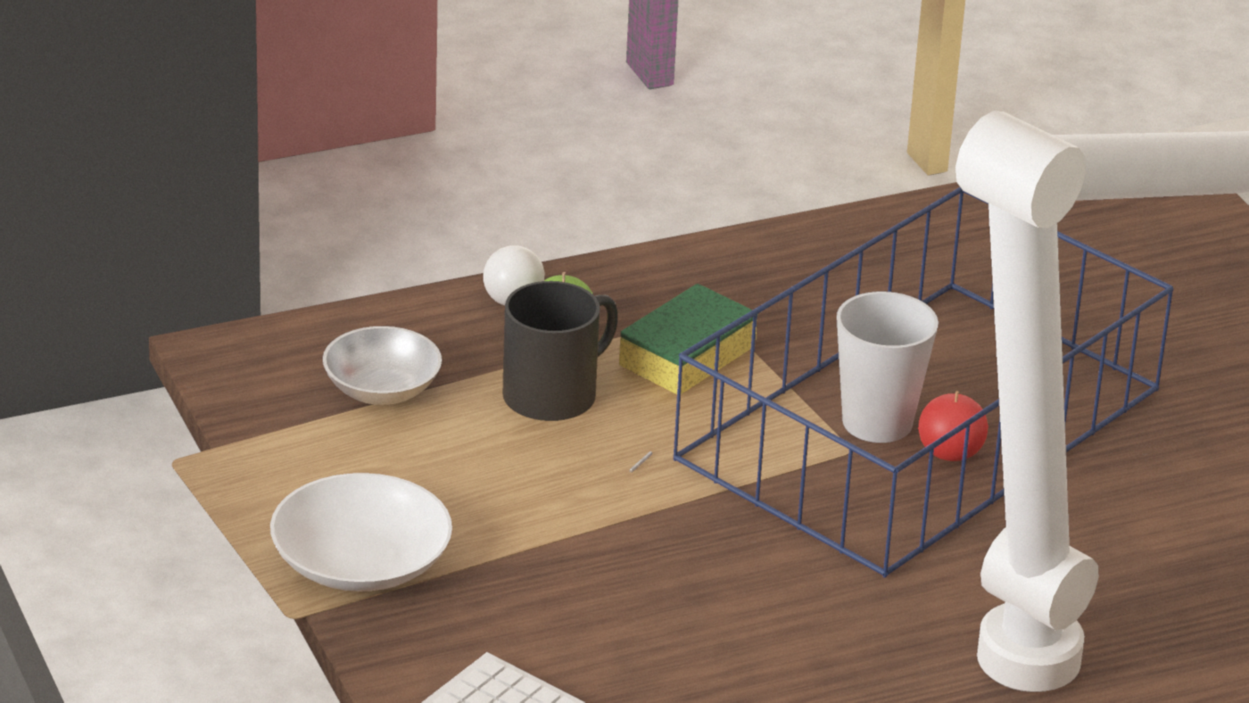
Compute the depth of the bowl located at (360, 531) in camera coordinates.
(1) 494 centimeters
(2) 136 centimeters
(3) 321 centimeters
(4) 209 centimeters
3

Which one is more distant from the lens: the cup located at (883, 362) or the point at (1125, 195)?
(1) the cup located at (883, 362)
(2) the point at (1125, 195)
1

How far off is the point at (985, 3) from whoever took this picture?
(1) 1606 centimeters
(2) 970 centimeters
(3) 2660 centimeters
(4) 586 centimeters
4

Estimate the camera's range to the point at (290, 504).
(1) 319 centimeters
(2) 220 centimeters
(3) 152 centimeters
1

How far away from the viewer does the ball located at (511, 271) sit?
(1) 746 centimeters
(2) 348 centimeters
2

Depth reading at the sponge located at (681, 332)?
(1) 342 centimeters
(2) 623 centimeters
1

How do the point at (409, 381) and the point at (715, 211) compare, which is closer to the camera?
(1) the point at (715, 211)
(2) the point at (409, 381)
2

Tell me the distance between the camera and the point at (77, 185).
(1) 836 centimeters
(2) 468 centimeters
2

